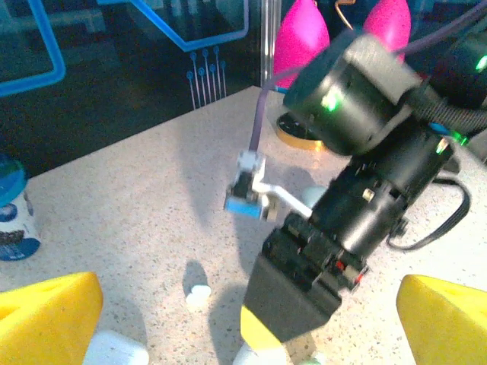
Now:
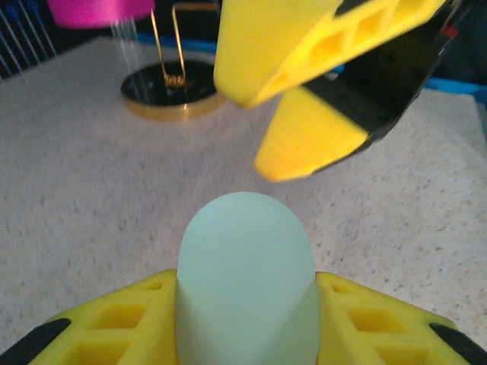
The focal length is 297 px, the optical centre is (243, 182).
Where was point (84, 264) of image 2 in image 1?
[263, 219]
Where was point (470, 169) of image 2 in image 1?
out of view
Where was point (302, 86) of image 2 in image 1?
hidden
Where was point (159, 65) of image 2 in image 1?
hidden
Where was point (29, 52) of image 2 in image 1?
[212, 94]
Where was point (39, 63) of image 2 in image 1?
[216, 101]
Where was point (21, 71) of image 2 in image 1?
[205, 105]
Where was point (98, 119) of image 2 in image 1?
[260, 142]
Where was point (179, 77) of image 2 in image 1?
hidden
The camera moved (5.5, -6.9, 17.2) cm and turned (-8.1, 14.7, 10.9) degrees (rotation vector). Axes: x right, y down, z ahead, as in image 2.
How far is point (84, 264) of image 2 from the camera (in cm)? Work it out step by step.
Match in image 1: (263, 219)
Lens distortion: small
Without the rotation = (263, 219) rotated by (8.1, -14.7, -10.9) degrees = (189, 180)
Shift in x = 189 - 84 = 105 px
Pixels from centre = 189 - 243 = -54 px
Depth = (focal length * move right - pixels from centre * move ahead) / shift = (297 * 5.5 - (-54) * 17.2) / 105 = (1633.5 - (-928.8)) / 105 = 2562.3 / 105 = 24.4 cm
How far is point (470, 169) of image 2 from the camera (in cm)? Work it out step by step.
Match in image 1: out of view, so can't triangulate
Estimated depth ≈ 31.5 cm
